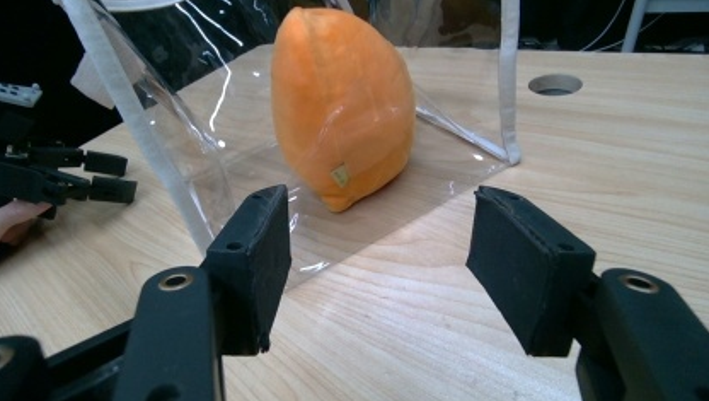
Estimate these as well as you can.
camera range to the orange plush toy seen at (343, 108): 24.0cm
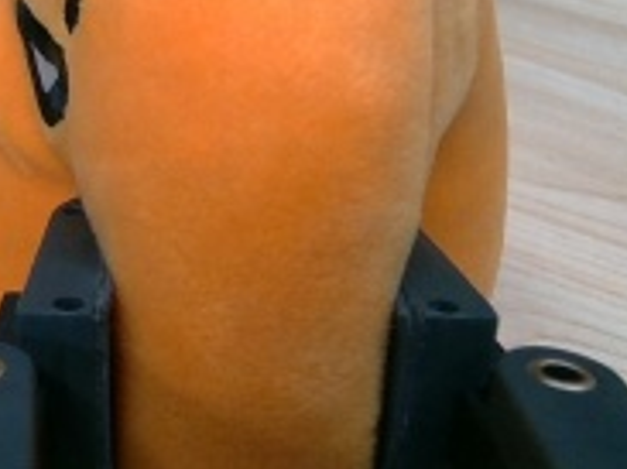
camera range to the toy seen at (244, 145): 7.0cm
